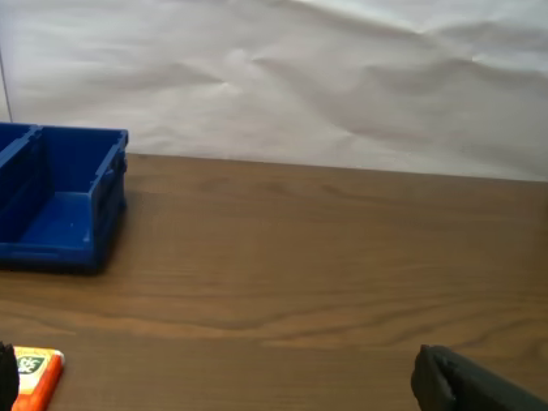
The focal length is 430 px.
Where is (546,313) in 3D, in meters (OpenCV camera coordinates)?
(0.225, 0.091, 0.384)

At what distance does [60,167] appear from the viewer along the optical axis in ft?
1.482

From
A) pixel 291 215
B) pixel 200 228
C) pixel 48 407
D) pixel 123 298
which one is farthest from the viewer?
pixel 291 215

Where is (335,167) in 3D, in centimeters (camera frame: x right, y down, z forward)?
(8.4, -5.2, 61.1)

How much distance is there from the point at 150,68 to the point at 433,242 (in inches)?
15.20

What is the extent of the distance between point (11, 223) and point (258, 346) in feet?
0.827

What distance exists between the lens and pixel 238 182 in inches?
21.20

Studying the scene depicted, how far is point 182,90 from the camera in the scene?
1.774 feet

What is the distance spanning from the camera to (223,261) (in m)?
0.392

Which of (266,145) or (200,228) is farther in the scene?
(266,145)

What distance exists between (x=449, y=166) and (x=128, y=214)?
0.442 metres

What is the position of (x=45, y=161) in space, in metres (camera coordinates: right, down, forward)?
(-0.246, -0.048, 0.434)

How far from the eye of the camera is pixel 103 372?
0.269 meters

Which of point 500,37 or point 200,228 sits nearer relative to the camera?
point 200,228

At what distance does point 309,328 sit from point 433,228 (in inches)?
8.98

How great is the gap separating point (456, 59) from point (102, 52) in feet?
1.424

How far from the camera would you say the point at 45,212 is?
0.426 metres

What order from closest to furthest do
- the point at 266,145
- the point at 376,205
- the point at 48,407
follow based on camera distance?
1. the point at 48,407
2. the point at 376,205
3. the point at 266,145

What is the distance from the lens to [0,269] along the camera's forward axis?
13.51 inches

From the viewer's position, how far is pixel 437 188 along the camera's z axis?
0.590 metres

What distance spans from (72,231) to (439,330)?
33.9 centimetres

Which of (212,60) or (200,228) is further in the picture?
(212,60)

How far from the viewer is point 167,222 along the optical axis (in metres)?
0.438
